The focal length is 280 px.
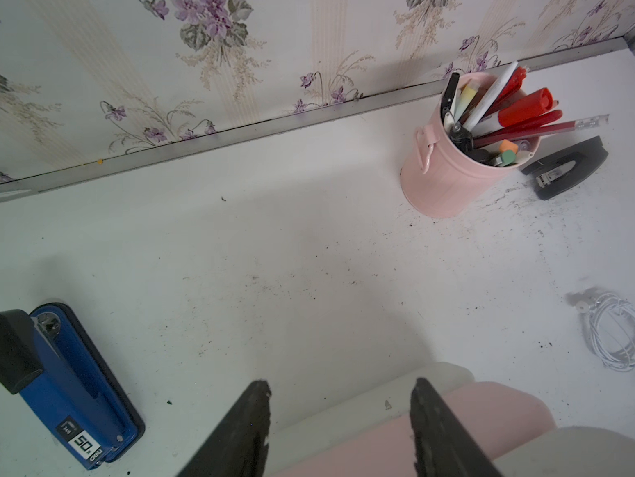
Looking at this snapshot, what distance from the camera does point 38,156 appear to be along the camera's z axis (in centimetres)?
33.6

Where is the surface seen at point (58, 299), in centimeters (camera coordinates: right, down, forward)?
(-26.3, 5.9, 30.7)

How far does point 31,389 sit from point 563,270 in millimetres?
537

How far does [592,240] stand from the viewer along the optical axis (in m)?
0.320

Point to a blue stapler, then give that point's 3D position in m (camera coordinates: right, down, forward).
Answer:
[58, 386], at (-0.210, 0.113, 0.245)

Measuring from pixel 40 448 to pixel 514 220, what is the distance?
53.9 cm

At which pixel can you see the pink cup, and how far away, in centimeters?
(454, 180), 25.0 centimeters

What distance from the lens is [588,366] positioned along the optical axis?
284 mm

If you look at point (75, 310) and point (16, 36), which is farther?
point (75, 310)

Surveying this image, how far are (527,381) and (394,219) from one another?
219 mm

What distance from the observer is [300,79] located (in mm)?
343

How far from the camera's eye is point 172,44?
10.64 inches

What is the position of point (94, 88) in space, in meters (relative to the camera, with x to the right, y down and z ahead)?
(-0.215, -0.137, 0.287)

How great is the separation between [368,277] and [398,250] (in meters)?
0.048

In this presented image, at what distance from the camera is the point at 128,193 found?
33.6 centimetres

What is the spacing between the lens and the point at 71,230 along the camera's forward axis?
0.325m

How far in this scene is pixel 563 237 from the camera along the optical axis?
0.321 m

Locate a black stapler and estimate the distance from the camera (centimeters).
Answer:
(564, 168), 32.3 centimeters

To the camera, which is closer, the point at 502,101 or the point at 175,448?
the point at 502,101

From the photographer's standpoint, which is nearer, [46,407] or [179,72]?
[46,407]
